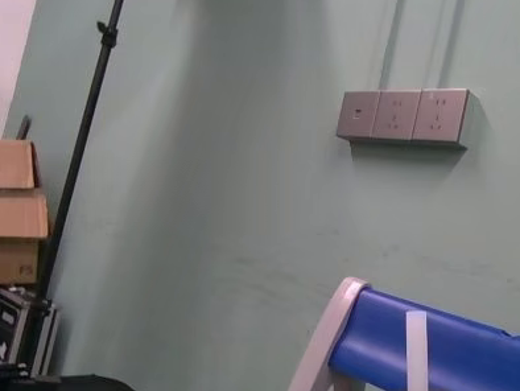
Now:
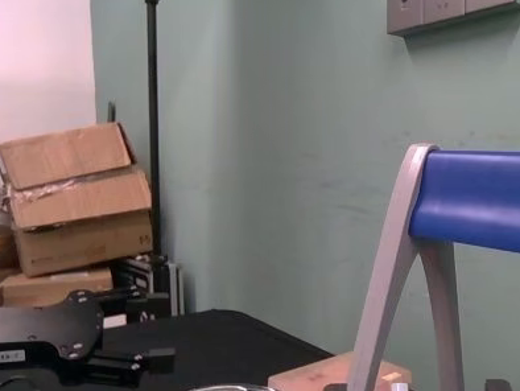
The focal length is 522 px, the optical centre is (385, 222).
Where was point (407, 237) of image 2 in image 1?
[326, 366]
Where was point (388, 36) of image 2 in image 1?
[336, 138]
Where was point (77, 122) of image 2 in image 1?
out of view
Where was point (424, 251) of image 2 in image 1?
[338, 382]
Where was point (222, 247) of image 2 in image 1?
[114, 297]
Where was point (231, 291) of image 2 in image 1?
[112, 346]
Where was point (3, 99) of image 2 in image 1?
out of view
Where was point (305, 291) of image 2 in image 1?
[195, 364]
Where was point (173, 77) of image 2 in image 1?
[106, 112]
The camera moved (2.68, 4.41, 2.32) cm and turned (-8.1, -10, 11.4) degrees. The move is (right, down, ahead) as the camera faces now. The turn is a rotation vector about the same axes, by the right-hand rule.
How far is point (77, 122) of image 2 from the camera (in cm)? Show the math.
Match in image 1: out of view, so can't triangulate
Depth by eye ≈ 241.3 cm
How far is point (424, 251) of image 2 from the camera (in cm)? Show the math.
Match in image 1: (338, 382)
Lens distortion: small
Corrected for the turn = (338, 382) rotated by (8.1, 10, -11.4) degrees = (453, 302)
Parallax in y = 302 - 251 = 51 px
Pixels from centre = 302 - 222 = 80 px
Depth = (focal length · move down - pixels from centre · move ahead) / parallax = (522 · 4.41 - 80 · 2.32) / 51 = (2302.02 - 185.6) / 51 = 2116.42 / 51 = 41.5 cm
